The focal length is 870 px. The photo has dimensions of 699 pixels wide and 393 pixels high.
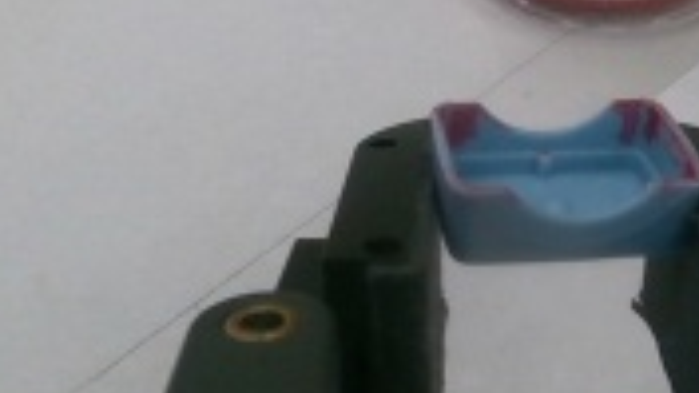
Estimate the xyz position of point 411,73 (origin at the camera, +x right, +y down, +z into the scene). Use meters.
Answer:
(0.016, -0.031, 0.224)

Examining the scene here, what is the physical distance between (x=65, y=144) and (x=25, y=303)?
1.84 inches

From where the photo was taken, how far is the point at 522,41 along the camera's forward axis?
227mm

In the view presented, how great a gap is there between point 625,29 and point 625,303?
0.290ft

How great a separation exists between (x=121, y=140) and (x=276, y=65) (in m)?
0.043

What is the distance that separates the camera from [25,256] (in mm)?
200

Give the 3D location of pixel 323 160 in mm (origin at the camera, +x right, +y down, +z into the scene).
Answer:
(-5, -8, 208)

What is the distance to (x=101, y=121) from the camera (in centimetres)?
22.7

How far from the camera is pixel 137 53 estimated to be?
0.795ft

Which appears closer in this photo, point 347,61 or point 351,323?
point 351,323

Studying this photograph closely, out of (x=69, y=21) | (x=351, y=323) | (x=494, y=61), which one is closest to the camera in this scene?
(x=351, y=323)

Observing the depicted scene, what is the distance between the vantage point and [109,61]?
242 millimetres

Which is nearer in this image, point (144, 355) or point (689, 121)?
point (144, 355)

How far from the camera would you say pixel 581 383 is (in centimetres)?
15.9

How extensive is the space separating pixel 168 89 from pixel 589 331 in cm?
12.5

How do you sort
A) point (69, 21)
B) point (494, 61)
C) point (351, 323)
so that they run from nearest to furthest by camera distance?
point (351, 323), point (494, 61), point (69, 21)

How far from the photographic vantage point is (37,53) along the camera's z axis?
0.813ft

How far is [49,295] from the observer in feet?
0.629

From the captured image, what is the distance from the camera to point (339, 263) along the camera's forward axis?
0.081 meters

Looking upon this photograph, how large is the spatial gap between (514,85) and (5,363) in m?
0.130

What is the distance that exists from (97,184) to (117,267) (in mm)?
27

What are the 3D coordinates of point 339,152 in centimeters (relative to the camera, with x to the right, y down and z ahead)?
(-0.2, -1.0, 20.9)
